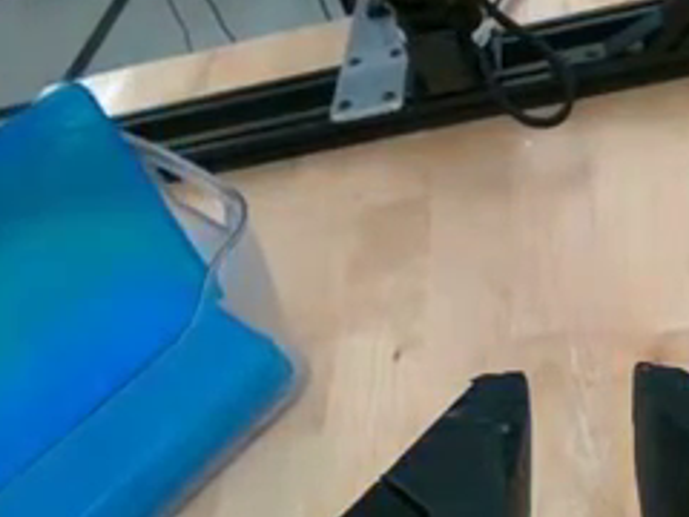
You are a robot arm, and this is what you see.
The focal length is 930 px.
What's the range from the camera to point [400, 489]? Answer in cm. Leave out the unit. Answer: 7.4
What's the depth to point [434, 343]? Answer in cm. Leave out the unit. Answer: 46.5
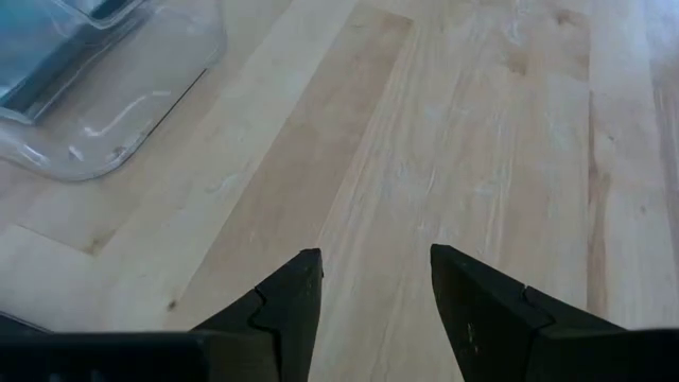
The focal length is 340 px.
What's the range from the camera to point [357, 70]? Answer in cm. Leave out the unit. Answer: 23.8
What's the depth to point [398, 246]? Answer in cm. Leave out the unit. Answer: 17.7
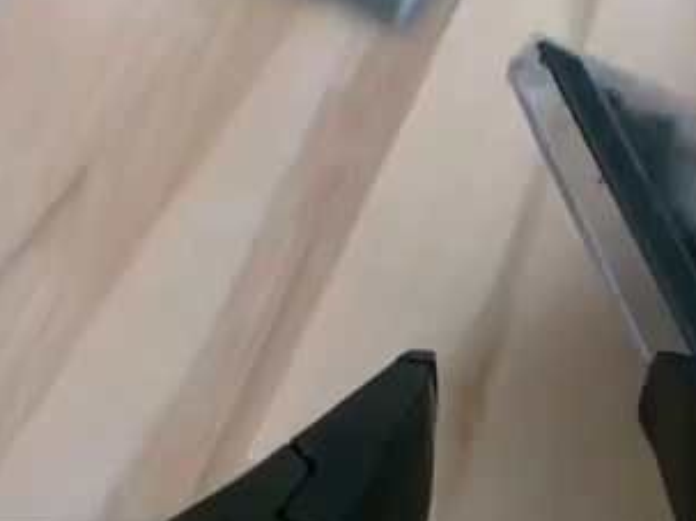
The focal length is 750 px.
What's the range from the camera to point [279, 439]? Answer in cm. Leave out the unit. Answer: 15.5
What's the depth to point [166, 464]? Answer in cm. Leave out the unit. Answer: 15.1
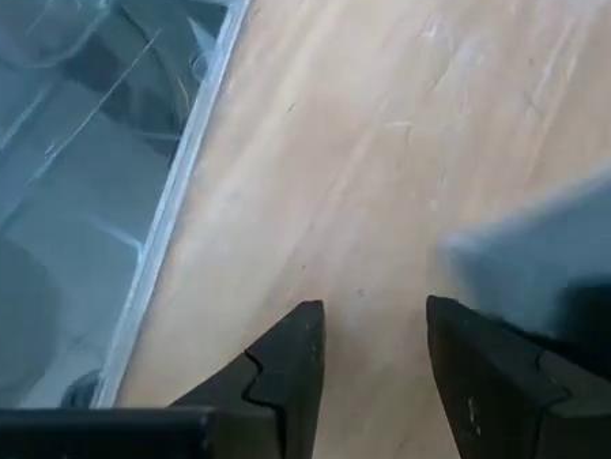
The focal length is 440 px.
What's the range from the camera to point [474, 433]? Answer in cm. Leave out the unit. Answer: 7.8
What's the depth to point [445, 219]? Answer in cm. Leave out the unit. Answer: 11.0
